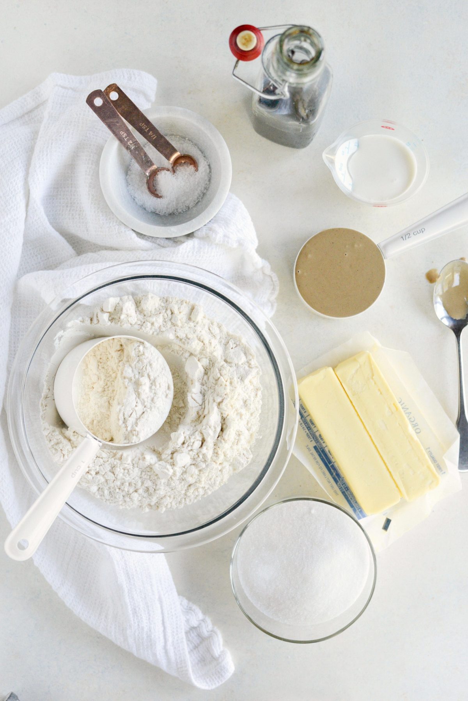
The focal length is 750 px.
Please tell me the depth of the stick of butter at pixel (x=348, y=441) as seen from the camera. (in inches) 22.9
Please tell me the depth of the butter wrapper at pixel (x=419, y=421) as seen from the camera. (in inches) 23.7
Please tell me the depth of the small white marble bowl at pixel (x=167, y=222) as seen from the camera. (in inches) 22.5
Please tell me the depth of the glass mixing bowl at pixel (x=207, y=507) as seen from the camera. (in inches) 21.6
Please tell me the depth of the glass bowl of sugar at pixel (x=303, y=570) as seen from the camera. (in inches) 22.7
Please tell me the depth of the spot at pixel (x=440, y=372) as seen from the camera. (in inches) 24.1
